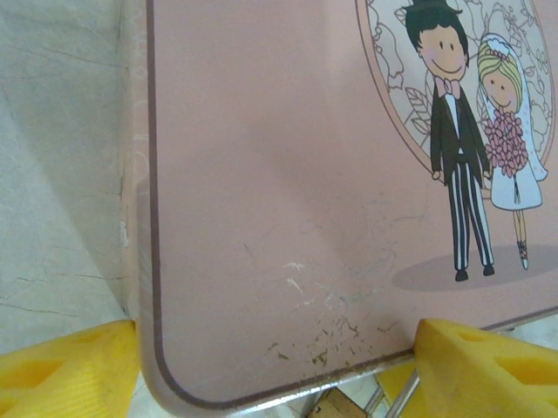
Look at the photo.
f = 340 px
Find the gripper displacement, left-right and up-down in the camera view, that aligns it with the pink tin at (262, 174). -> left by 0 centimetres; up by 4 centimetres
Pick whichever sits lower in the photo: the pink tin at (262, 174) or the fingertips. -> the fingertips
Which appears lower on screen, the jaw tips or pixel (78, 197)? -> the jaw tips
